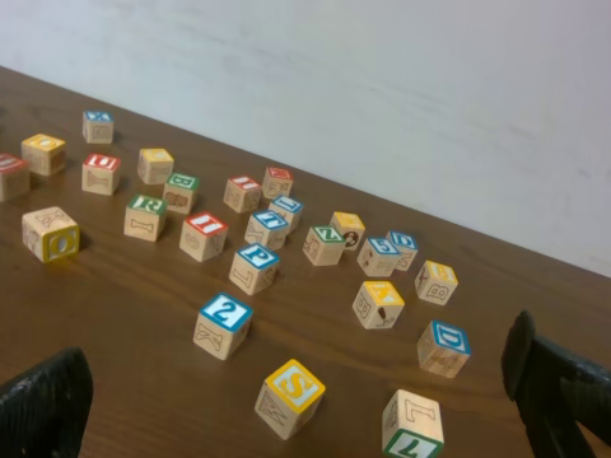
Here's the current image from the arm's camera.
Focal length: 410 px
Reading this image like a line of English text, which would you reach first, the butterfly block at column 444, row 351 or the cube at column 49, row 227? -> The cube
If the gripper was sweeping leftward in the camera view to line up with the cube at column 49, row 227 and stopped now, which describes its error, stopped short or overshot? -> Stopped short
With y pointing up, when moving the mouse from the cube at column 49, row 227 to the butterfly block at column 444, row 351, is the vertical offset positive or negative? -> Negative
